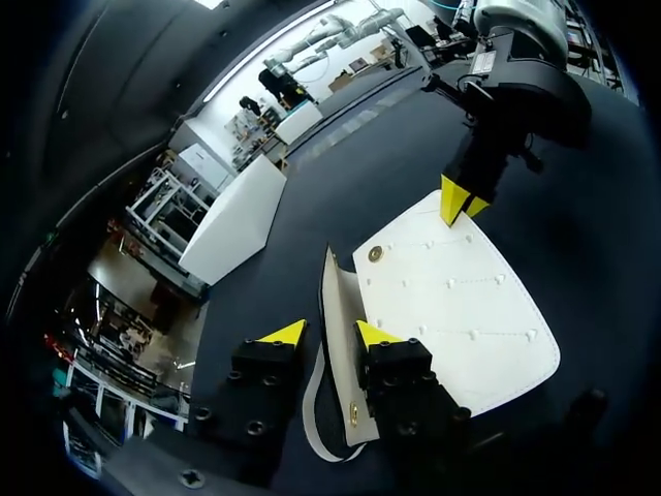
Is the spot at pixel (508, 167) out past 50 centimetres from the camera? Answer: Nope
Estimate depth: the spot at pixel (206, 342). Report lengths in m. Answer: 0.461
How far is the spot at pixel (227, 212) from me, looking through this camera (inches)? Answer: 19.2
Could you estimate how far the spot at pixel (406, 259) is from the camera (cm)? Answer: 19.2
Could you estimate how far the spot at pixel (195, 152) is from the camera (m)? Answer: 3.939
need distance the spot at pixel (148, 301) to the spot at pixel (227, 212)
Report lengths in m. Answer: 4.364
